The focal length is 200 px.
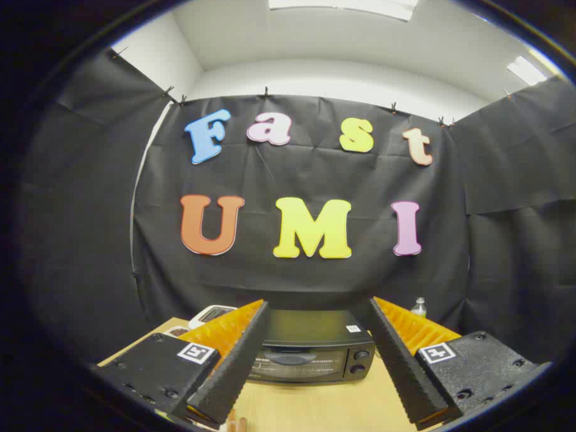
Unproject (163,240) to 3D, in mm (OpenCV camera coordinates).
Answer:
(-623, 131, 854)

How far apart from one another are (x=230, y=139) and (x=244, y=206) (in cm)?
42.6

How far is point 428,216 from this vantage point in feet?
2.94

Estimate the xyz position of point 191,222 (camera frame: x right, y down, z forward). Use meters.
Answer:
(-0.461, 0.029, 0.889)

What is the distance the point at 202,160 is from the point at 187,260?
21.98 inches

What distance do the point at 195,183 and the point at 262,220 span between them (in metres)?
0.41

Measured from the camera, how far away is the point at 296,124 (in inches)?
39.08

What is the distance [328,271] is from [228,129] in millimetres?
975

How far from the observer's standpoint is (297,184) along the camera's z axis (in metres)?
0.93

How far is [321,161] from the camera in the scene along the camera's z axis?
95.2 centimetres

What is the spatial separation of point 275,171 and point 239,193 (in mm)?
205

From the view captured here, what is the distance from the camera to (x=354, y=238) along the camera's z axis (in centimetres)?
89.5

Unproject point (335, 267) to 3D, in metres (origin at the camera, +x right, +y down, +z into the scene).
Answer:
(0.208, 0.265, 0.867)

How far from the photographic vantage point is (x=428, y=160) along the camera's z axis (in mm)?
949

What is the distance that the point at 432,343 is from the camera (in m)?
0.06

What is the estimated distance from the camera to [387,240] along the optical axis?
0.88m

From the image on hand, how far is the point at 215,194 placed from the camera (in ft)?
3.01

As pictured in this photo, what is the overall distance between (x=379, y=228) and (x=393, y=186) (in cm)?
27.0
